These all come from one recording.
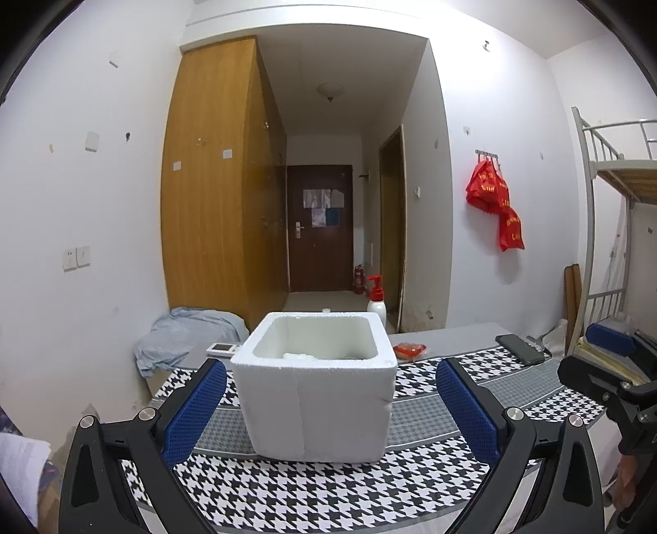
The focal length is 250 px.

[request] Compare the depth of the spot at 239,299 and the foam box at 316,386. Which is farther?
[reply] The spot at 239,299
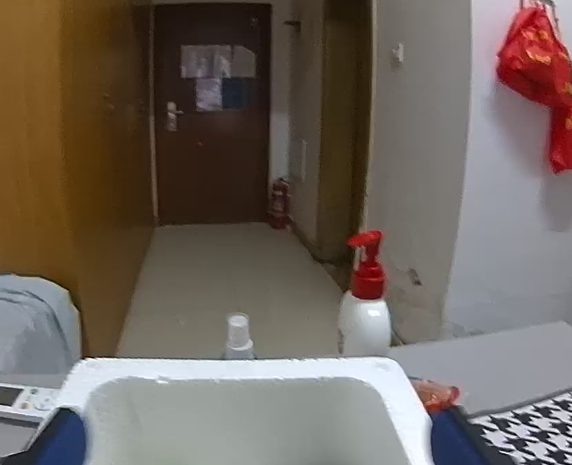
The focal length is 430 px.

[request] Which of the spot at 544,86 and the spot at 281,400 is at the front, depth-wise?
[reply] The spot at 281,400
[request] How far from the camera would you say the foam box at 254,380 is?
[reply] 0.20 m
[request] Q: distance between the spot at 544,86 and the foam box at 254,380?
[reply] 1.45 m
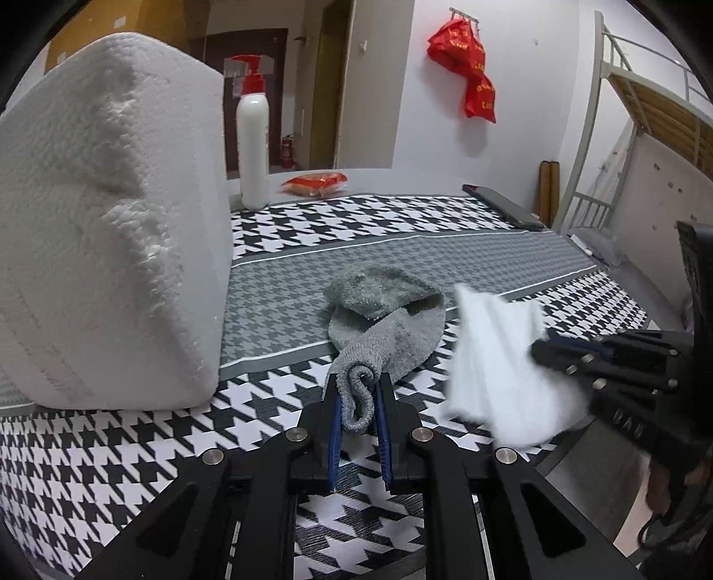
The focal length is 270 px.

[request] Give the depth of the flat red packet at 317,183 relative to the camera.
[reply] 0.33 m
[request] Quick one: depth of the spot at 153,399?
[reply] 0.10 m
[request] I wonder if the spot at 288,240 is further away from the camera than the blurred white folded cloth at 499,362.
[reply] Yep
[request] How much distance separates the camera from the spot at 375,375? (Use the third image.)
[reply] 0.12 m
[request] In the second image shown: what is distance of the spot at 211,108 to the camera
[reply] 3.62 m
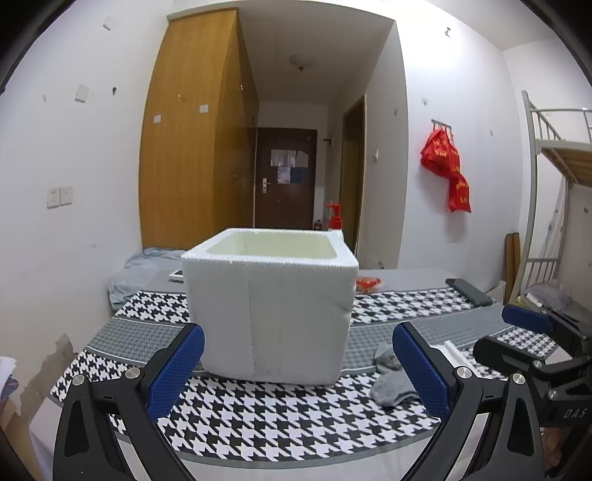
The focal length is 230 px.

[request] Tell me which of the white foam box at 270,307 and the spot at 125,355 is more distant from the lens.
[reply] The spot at 125,355
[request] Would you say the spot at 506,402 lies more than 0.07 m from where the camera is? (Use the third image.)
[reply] Yep
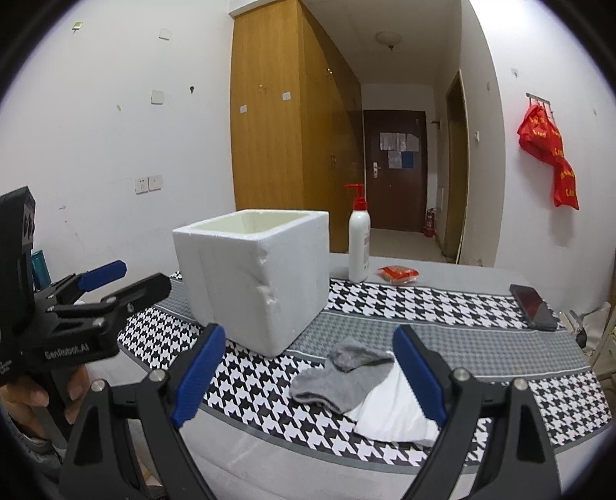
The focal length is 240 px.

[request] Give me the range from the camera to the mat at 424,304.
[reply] 0.39 m
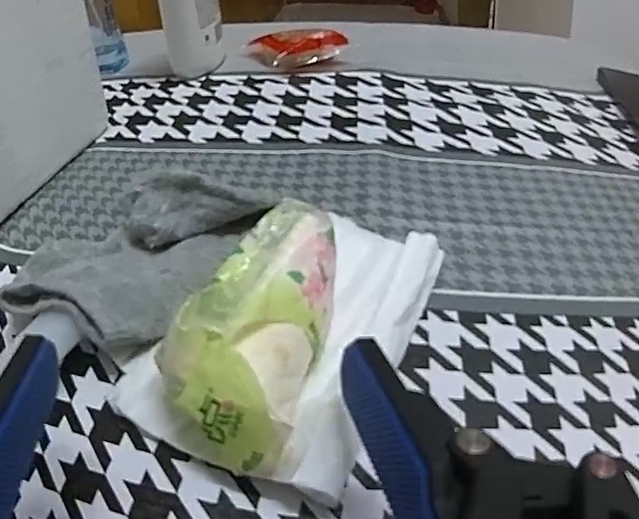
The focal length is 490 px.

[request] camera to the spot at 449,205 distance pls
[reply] 0.24 m
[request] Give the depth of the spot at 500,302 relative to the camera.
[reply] 0.19 m
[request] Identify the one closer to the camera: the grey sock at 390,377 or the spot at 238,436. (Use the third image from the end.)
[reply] The spot at 238,436
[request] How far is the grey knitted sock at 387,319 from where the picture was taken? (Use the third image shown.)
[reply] 0.15 m
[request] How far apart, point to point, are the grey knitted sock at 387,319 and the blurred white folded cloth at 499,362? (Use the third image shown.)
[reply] 0.08 m
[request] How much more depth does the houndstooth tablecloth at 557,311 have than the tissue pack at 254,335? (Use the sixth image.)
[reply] 0.06 m
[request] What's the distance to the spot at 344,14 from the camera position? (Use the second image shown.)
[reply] 2.49 m
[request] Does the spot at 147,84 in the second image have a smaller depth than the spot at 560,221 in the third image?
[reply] Nope
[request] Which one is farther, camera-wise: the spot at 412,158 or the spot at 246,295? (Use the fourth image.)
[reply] The spot at 412,158
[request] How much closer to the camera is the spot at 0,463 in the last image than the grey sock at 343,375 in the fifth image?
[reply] 0.18 m
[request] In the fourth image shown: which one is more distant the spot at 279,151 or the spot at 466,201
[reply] The spot at 279,151
